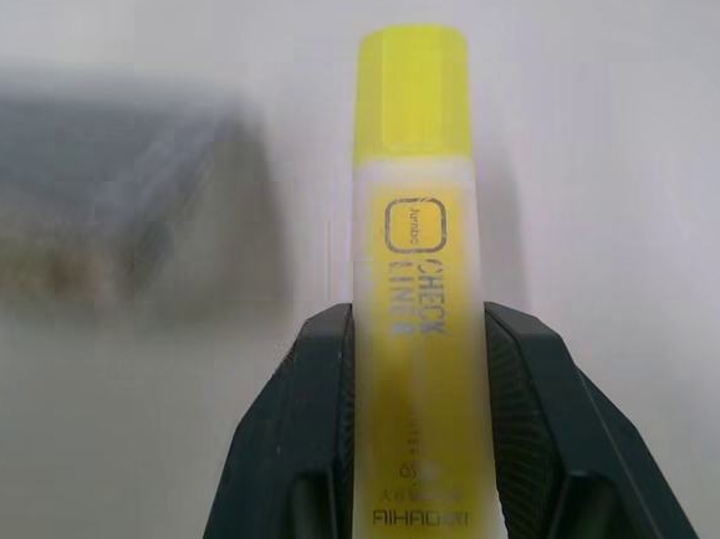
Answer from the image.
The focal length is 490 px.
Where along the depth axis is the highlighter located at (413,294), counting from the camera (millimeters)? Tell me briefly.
Roughly 86 millimeters from the viewpoint.
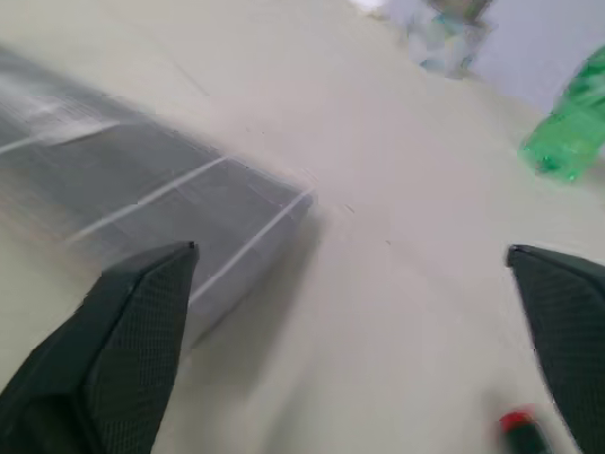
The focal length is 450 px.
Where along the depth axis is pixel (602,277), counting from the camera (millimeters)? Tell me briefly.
Roughly 72 millimeters from the viewpoint.
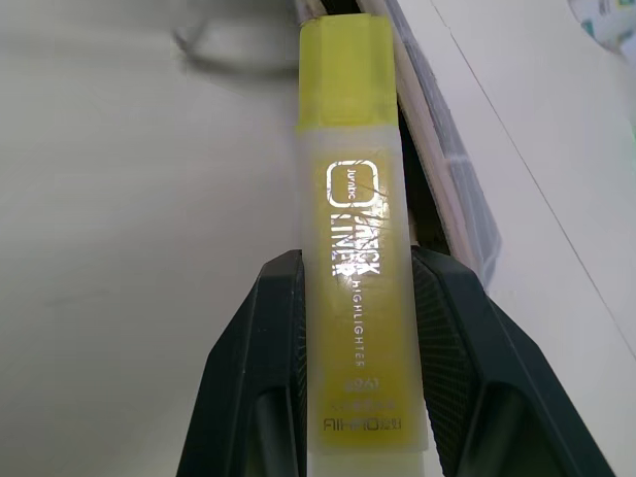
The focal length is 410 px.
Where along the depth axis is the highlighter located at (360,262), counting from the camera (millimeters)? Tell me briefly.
Roughly 86 millimeters from the viewpoint.
